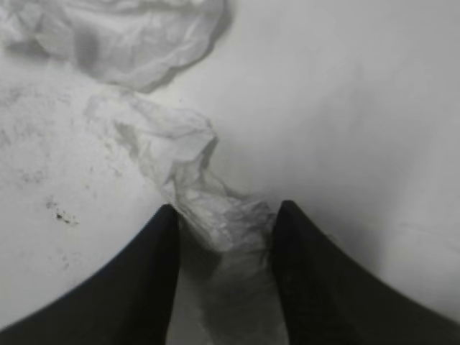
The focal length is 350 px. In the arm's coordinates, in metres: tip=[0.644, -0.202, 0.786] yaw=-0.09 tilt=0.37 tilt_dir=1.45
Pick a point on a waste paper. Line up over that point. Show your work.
Waste paper: pixel (215, 215)
Spot straight below the gripper: (228, 233)
Gap right in the image ~ -0.005 m
Gap up in the image ~ 0.007 m
Image right, in the arm's axes = (cos(yaw), sin(yaw)) = (cos(-0.09), sin(-0.09)) = (0.996, -0.090)
Image up, in the arm's axes = (-sin(yaw), cos(yaw)) = (0.090, 0.996)
Move = gap right * image right + gap up * image up = -0.005 * (0.996, -0.090) + 0.007 * (0.090, 0.996) = (-0.004, 0.007) m
Goal = tip + move = (0.644, -0.202) + (-0.004, 0.007) = (0.640, -0.195) m
Distance to move = sqrt((-0.004)**2 + 0.007**2) = 0.008 m
Lined up to begin with (within 0.02 m)? 0.008 < 0.02, so yes
